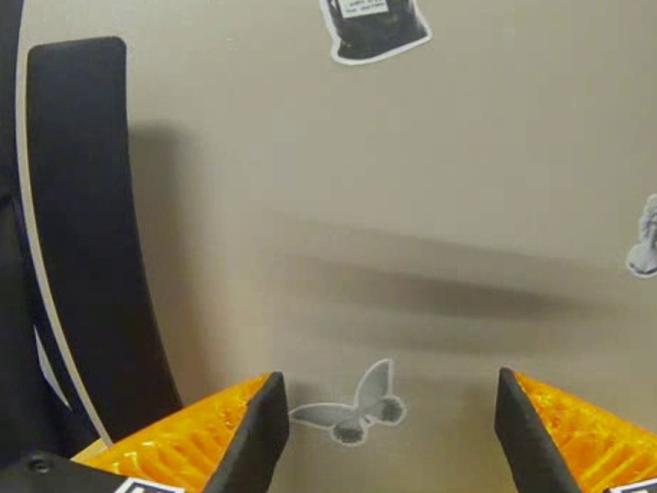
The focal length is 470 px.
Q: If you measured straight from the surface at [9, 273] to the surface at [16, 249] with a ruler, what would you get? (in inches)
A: 2.3
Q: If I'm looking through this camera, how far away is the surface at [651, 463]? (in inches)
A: 3.2
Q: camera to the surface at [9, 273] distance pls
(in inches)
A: 28.5
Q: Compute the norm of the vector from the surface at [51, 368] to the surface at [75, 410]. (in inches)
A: 4.3
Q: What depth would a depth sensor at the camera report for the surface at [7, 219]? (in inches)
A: 27.6
